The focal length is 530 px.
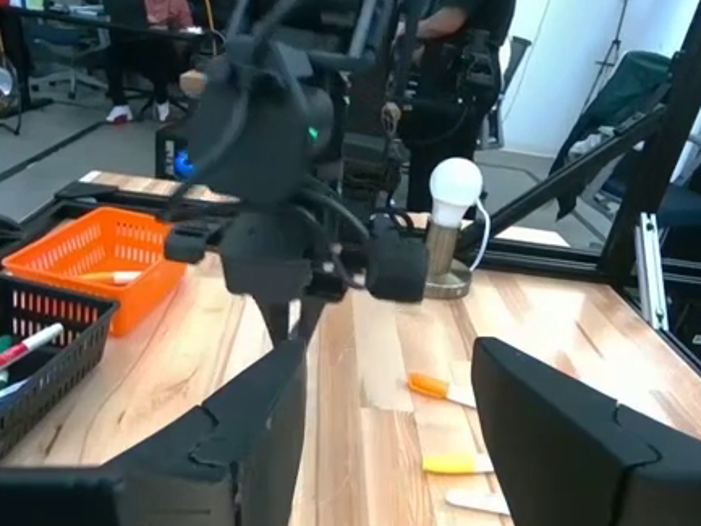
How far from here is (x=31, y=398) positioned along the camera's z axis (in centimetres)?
33.0

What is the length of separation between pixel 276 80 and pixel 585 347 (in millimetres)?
459

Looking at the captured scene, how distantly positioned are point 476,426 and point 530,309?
237 mm

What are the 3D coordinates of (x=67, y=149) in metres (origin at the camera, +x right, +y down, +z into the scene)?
(-1.887, -0.753, 3.468)

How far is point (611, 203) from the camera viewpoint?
2.483 meters

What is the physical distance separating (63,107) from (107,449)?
454.0 cm

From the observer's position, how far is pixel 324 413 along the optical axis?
0.406 meters

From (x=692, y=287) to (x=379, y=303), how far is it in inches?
17.75

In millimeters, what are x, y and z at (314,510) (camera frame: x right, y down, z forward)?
(-23, 156, 325)

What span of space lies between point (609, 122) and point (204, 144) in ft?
8.249

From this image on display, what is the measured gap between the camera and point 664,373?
1.753 feet

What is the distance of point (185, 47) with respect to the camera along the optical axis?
11.718ft

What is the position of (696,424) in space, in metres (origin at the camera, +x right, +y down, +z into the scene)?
(0.309, 0.145, 0.463)

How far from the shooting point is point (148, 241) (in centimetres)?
55.6

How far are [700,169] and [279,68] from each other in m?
2.935

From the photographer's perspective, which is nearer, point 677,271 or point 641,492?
point 641,492

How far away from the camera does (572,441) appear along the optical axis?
6.9 cm

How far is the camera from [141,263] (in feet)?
1.834

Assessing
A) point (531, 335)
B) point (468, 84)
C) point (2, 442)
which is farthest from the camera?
point (468, 84)

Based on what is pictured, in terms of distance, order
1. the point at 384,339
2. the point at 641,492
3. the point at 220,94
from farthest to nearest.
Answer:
the point at 384,339, the point at 220,94, the point at 641,492

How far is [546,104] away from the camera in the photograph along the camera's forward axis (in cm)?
382.6

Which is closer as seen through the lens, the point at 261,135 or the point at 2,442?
the point at 261,135

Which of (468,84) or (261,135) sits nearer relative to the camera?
(261,135)
